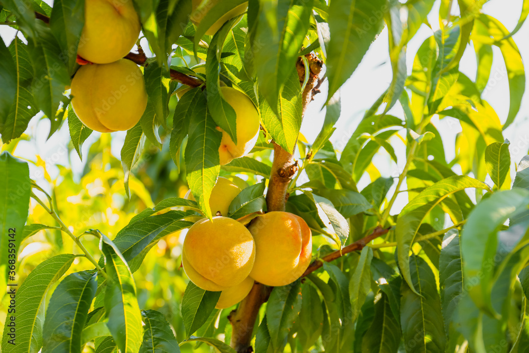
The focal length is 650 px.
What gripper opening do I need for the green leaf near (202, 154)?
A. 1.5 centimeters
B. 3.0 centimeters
B
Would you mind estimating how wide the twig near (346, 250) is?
0.8 centimeters
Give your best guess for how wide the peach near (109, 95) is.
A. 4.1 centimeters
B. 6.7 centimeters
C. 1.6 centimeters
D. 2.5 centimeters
B
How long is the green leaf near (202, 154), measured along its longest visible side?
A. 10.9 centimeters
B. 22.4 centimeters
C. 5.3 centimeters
A
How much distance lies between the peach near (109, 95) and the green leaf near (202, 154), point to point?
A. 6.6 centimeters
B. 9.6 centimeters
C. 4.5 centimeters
B
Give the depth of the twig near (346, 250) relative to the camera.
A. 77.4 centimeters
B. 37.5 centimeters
A
